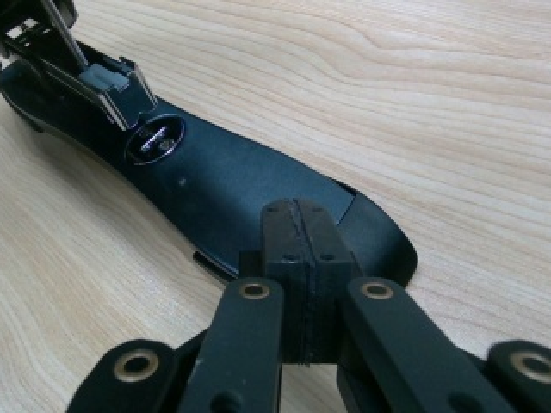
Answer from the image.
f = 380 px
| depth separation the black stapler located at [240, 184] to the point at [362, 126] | 1 inch |
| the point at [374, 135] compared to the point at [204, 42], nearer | the point at [374, 135] |
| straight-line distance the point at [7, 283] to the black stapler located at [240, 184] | 4 inches |
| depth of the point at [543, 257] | 5 inches |
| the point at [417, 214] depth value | 5 inches |
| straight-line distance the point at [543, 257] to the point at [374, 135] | 3 inches |
